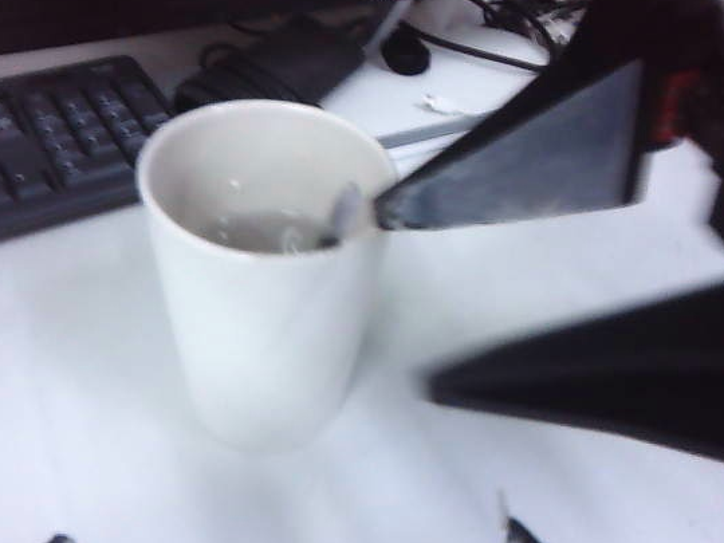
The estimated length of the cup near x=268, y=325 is 5.5 inches.
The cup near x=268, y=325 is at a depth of 7.6 inches.
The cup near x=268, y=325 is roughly 2.9 inches across.
